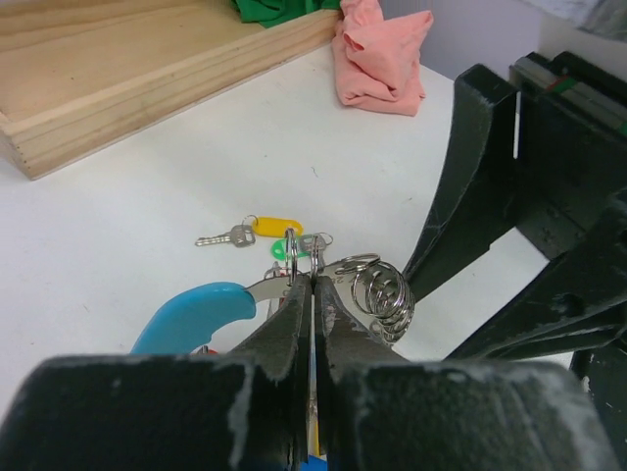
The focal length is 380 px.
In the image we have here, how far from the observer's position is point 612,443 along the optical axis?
0.941 feet

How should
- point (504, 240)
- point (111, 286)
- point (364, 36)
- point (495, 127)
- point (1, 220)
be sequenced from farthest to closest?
point (364, 36), point (504, 240), point (1, 220), point (111, 286), point (495, 127)

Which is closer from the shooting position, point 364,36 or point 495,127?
point 495,127

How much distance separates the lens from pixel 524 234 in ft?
0.62

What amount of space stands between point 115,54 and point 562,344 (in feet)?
1.92

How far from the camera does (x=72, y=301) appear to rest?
0.29m

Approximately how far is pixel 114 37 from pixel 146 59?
6.8cm

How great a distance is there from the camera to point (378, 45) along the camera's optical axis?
514mm

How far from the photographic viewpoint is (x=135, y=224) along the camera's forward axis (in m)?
0.34

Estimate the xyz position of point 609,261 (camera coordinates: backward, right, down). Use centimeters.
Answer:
(-10.6, 8.1, 0.7)

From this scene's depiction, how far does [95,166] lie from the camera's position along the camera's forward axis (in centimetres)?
37.8

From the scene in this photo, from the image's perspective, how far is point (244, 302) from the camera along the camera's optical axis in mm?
150

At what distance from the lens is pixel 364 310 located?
159 millimetres

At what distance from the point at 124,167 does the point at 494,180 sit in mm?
355

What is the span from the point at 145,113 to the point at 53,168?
0.11 m

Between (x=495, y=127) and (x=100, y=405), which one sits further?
(x=495, y=127)

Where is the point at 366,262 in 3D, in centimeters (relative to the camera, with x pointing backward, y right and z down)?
(-15.6, 1.9, 1.1)
